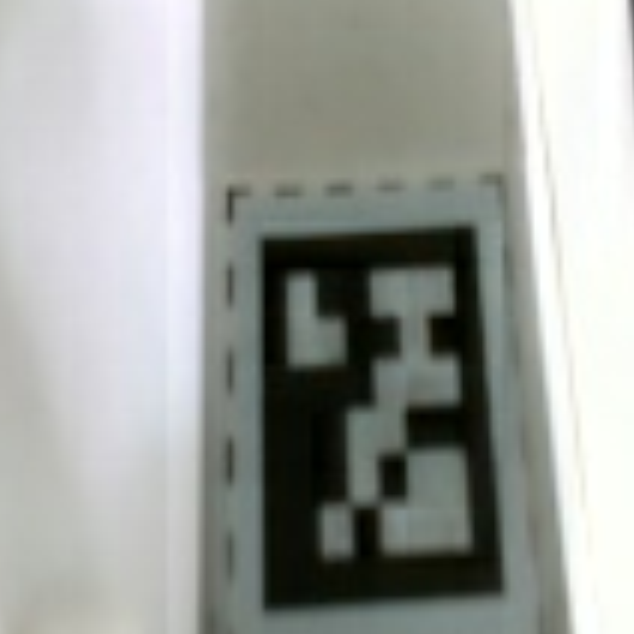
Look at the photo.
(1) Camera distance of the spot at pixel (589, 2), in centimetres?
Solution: 20.3 cm
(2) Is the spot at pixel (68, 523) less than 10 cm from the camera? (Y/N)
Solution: N
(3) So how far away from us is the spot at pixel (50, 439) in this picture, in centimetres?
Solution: 25.2 cm
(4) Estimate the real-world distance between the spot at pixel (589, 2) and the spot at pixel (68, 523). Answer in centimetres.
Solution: 15.5 cm
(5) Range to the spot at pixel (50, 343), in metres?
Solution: 0.243 m
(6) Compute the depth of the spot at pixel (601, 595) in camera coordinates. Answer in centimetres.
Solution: 25.3 cm
